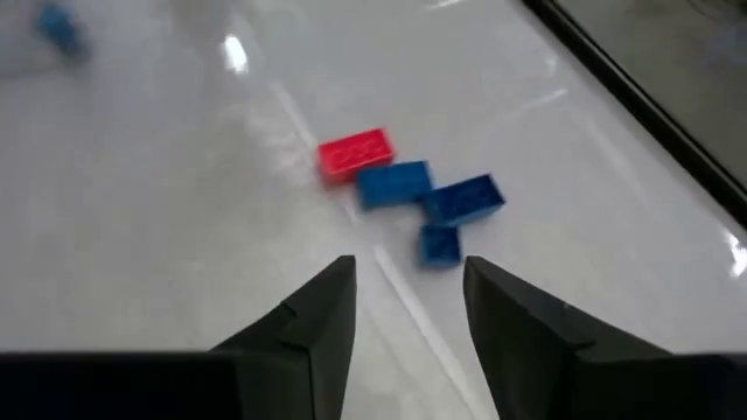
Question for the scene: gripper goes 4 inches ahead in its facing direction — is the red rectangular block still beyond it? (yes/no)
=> yes
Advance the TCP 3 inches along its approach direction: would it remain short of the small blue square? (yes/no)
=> yes
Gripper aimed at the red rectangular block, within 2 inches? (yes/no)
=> yes
